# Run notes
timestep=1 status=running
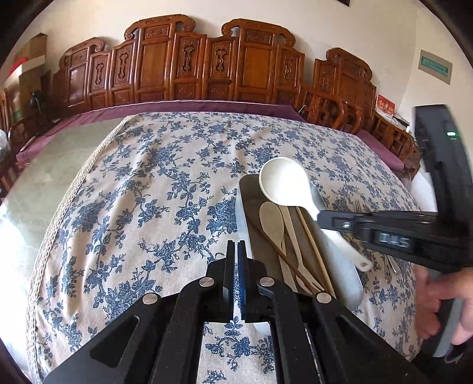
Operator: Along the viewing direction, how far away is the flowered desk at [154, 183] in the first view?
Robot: ~30.2 centimeters
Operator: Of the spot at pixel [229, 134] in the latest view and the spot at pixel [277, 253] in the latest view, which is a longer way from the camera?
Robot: the spot at pixel [229, 134] in the latest view
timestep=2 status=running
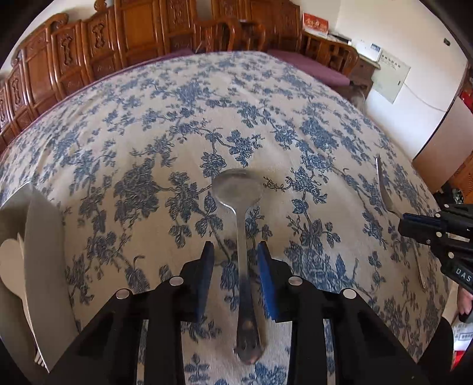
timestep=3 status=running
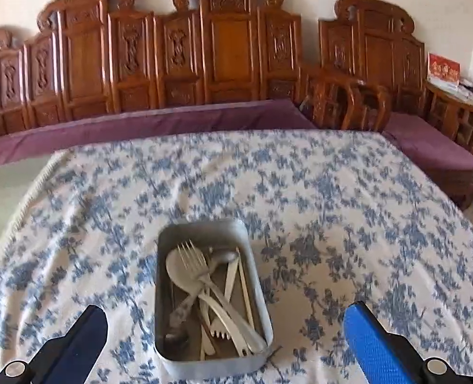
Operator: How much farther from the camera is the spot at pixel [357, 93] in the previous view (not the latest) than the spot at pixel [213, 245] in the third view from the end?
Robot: 85.9 centimeters
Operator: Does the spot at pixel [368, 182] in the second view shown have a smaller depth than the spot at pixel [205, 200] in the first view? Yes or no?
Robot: yes
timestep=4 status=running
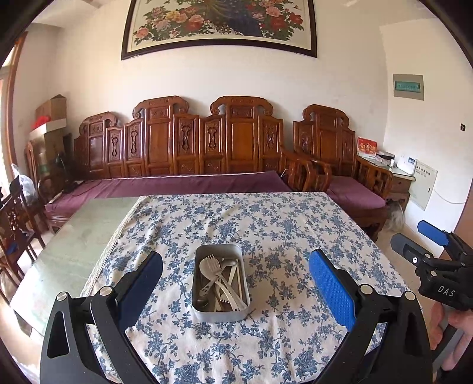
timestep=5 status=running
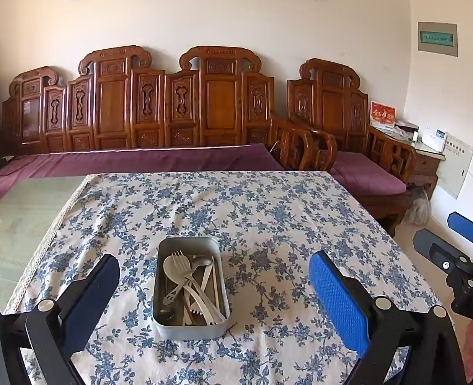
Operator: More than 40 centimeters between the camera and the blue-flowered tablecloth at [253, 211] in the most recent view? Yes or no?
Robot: yes
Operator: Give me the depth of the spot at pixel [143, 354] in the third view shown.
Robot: ~29.5 centimeters
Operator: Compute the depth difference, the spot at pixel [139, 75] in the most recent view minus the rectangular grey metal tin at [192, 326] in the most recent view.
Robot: ~96.2 centimeters
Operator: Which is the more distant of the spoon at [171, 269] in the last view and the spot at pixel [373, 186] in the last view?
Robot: the spot at pixel [373, 186] in the last view
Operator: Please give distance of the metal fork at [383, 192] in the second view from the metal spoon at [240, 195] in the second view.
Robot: ~14.6 centimeters
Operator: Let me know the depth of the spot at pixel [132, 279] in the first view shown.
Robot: ~18.1 centimeters
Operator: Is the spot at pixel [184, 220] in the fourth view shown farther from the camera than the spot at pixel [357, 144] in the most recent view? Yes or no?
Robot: no
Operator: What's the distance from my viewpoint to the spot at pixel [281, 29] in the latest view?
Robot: ~130.4 centimeters
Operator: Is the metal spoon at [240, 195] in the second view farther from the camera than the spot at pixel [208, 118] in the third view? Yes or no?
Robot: no
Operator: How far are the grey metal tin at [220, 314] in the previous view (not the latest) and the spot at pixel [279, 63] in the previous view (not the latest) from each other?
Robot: ~175.6 centimeters
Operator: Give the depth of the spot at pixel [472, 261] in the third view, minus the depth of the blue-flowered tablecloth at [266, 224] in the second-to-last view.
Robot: -25.5 centimeters
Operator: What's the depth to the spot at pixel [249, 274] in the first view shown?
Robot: ~8.9 centimeters
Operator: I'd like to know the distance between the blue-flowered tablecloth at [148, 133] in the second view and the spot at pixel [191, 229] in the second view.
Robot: ~14.0 centimeters
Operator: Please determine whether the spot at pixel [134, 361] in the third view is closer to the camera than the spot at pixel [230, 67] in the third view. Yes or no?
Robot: yes
